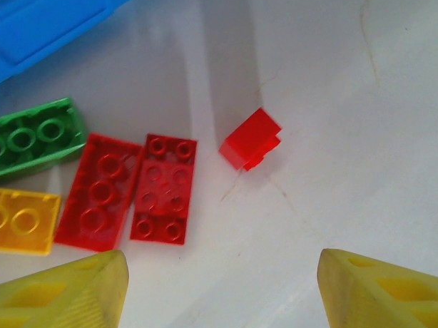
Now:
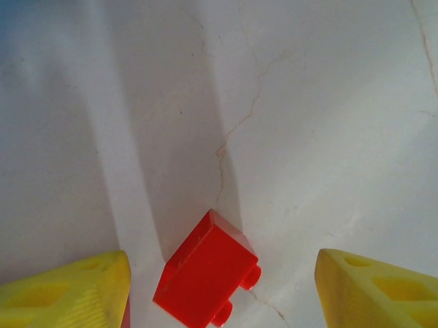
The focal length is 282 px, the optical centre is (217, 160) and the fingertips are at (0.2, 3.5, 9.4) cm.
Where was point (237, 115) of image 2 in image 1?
[267, 76]
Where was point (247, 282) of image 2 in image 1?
[270, 144]
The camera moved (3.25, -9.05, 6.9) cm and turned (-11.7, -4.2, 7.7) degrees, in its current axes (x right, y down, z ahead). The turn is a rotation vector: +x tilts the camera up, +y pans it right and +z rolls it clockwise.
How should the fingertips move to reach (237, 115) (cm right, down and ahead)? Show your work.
Same point in image 1: (267, 76)
Lens distortion: small
With the camera's turn undone = (267, 76) rotated by (11.7, 4.2, -7.7) degrees = (277, -2)
Disparity in y = -2 - 115 = -117 px
Pixels from centre = -2 - 160 = -162 px
Depth = (focal length · move down - pixels from centre · move ahead) / disparity = (282 · (-9.05) - (-162) · 6.9) / (-117) = (-2552.1 - (-1117.8)) / (-117) = -1434.3 / (-117) = 12.3 cm
Right of the camera = (x - centre x) · depth / focal length = (237 - 217) · 12.3 / 282 = 0.9 cm
Down from the camera = (y - centre y) · depth / focal length = (115 - 160) · 12.3 / 282 = -2.0 cm
From the fingertips = (right, down, depth) - fingertips = (0.9, -2.0, 12.3) - (0.2, 3.5, 9.4) = (0.7, -5.5, 2.9) cm
Between the fingers? no
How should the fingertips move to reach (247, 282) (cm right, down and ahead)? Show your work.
Same point in image 1: (270, 144)
Lens distortion: small
With the camera's turn undone = (270, 144) rotated by (11.7, 4.2, -7.7) degrees = (287, 75)
Disparity in y = 75 - 282 = -207 px
Pixels from centre = 75 - 160 = -85 px
Depth = (focal length · move down - pixels from centre · move ahead) / disparity = (282 · (-9.05) - (-85) · 6.9) / (-207) = (-2552.1 - (-586.5)) / (-207) = -1965.6 / (-207) = 9.5 cm
Right of the camera = (x - centre x) · depth / focal length = (247 - 217) · 9.5 / 282 = 1.0 cm
Down from the camera = (y - centre y) · depth / focal length = (282 - 160) · 9.5 / 282 = 4.1 cm
From the fingertips = (right, down, depth) - fingertips = (1.0, 4.1, 9.5) - (0.2, 3.5, 9.4) = (0.8, 0.6, 0.1) cm
Between the fingers? yes
